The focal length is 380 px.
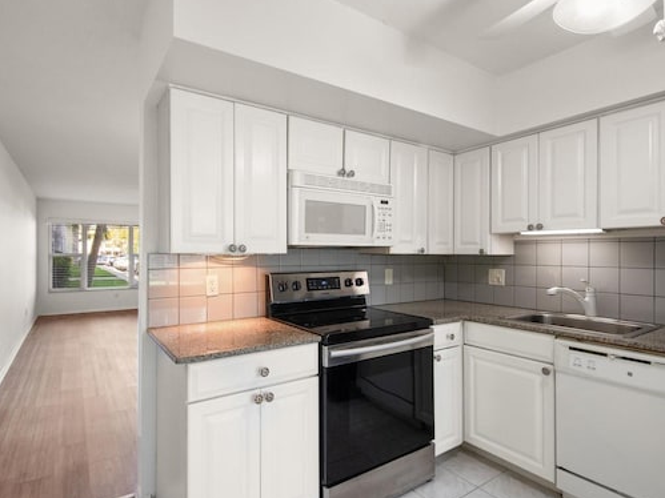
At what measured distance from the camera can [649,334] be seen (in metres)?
1.96

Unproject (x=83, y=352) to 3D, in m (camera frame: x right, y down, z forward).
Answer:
(-3.30, 1.36, 4.76)

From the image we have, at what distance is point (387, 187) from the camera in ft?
8.06

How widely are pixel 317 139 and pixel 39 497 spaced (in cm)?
250

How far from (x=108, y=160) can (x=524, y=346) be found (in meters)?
4.90

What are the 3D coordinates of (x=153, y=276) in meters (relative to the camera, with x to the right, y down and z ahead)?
(-0.95, 0.14, 1.92)

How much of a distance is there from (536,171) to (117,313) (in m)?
8.14

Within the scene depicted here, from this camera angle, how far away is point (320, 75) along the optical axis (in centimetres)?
169

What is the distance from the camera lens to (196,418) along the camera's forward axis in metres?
1.45

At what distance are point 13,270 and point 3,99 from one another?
287 cm

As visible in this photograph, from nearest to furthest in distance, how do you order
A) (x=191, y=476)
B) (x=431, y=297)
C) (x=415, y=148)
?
(x=191, y=476) < (x=415, y=148) < (x=431, y=297)

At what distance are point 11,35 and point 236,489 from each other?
101 inches

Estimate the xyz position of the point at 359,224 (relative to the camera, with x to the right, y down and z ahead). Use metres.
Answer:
(0.15, -0.15, 2.30)

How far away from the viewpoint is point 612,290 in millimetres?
2369

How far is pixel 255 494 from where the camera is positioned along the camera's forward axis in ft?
5.22

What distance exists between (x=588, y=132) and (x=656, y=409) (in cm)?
145

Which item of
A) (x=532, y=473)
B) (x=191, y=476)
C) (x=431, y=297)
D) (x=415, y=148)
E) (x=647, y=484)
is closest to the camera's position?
(x=191, y=476)

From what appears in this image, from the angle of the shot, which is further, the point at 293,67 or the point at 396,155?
the point at 396,155

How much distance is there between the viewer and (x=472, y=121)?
94.0 inches

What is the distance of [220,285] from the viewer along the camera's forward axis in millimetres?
2117

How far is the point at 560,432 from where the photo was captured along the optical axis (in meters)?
2.01

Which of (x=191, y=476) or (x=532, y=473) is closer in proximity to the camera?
(x=191, y=476)

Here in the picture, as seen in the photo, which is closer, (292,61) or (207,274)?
(292,61)
